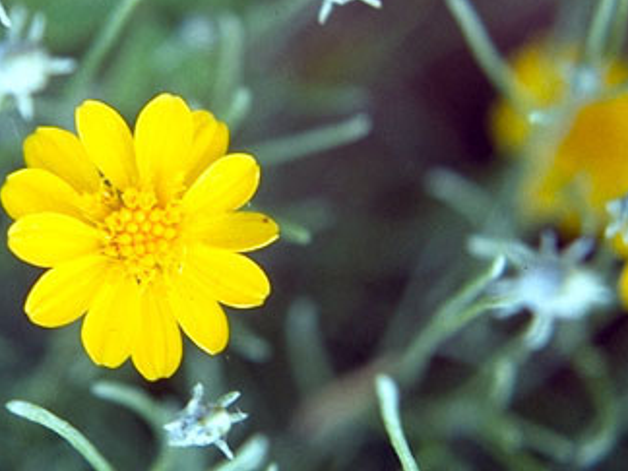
The z-distance from the camera to the yellow flower at (138, 231) is 11.4 cm.
Side to side, the width of the yellow flower at (138, 231) is about 1.7 cm.
The scene depth at the flower center at (142, 233) is 11.4 cm.
The yellow petal at (163, 144) lies at roughly 11.3 cm from the camera.
